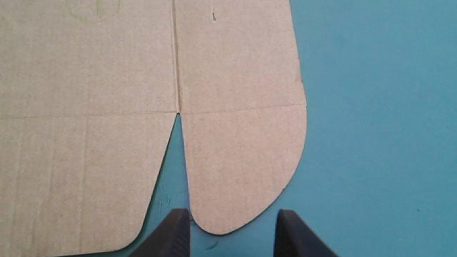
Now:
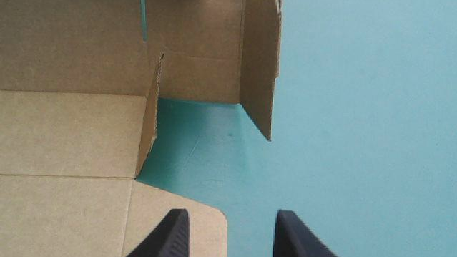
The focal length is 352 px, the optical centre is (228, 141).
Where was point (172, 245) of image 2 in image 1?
on the gripper
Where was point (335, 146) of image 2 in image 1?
[349, 54]
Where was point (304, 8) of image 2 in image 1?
out of view
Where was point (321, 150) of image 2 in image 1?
[331, 61]
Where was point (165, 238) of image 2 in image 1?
on the gripper
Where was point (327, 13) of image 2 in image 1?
out of view
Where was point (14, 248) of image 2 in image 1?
out of view
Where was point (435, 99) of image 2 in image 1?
out of view
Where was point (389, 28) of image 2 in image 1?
out of view
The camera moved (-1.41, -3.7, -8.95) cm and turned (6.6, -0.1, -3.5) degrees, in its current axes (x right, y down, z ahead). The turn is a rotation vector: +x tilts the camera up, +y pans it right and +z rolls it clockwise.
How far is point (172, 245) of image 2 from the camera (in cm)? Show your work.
Same point in image 1: it moves with the camera, so can't triangulate
Depth by eye ≈ 9.2 cm
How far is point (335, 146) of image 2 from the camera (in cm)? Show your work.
Same point in image 1: (349, 54)
Lens distortion: small
Corrected for the turn = (349, 54) rotated by (-6.6, 0.1, 3.5) degrees = (351, 103)
Shift in y = 103 − 146 = -43 px
Pixels from centre = 103 − 141 = -38 px
Depth = (focal length × move down − pixels from centre × move ahead) / shift = (352 × (-3.7) − (-38) × (-8.95)) / (-43) = (-1302.4 − 340.1) / (-43) = -1642.5 / (-43) = 38.2 cm
